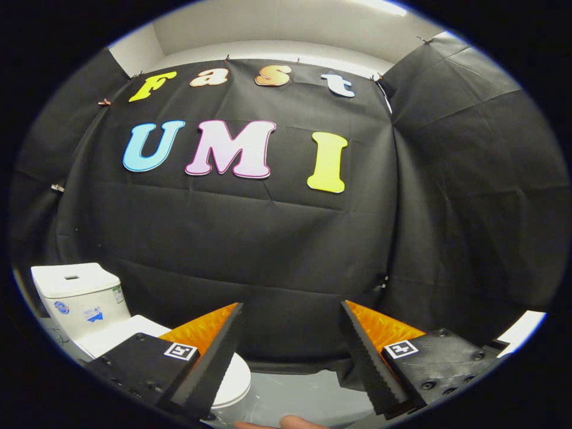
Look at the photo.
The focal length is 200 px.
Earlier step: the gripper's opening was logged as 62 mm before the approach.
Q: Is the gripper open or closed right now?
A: Open
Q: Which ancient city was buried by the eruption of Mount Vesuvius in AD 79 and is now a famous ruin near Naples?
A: Pompeii
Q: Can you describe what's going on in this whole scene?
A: A wide, round fisheye view shows a space hung with dark fabric and decorated with big colourful letters. A white toilet sits at the lower left, and two gripper jaws with orange parts reach in from the bottom. A bit of someone's fingers shows at the bottom edge.
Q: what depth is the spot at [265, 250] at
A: Approx. 0.70 metres.
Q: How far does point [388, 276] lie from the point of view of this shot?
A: Approx. 0.73 metres.
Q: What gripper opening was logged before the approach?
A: 62 mm
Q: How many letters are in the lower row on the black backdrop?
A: Three
